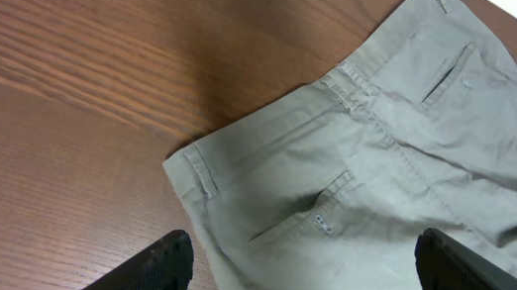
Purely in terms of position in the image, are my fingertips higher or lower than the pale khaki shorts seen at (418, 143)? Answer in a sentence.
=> In the image, the fingertips appear lower than the pale khaki shorts seen at (418, 143).
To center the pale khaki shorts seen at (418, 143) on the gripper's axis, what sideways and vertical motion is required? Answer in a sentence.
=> The gripper should go 14.2 cm to the right and 11.8 cm down.
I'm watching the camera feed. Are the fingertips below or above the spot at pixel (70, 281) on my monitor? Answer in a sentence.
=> The fingertips appear above the spot at pixel (70, 281) in the image.
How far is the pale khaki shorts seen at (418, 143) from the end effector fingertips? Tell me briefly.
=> approx 34.1 cm
